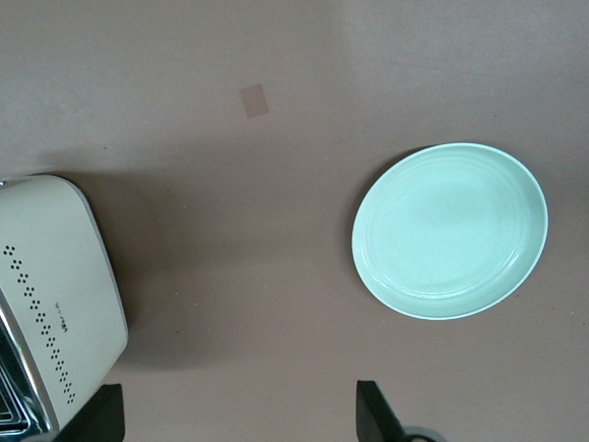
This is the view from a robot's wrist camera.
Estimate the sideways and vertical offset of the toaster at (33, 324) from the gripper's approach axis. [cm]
To line the gripper up with the toaster at (33, 324) in its own frame, it should move 19.5 cm left and 2.5 cm down.
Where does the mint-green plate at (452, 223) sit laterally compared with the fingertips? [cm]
21.0 cm right to line up with the mint-green plate at (452, 223).
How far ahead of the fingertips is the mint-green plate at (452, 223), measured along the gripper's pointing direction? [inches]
About 10.5 in along the axis.
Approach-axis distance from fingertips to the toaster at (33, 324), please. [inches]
6.9 in more.
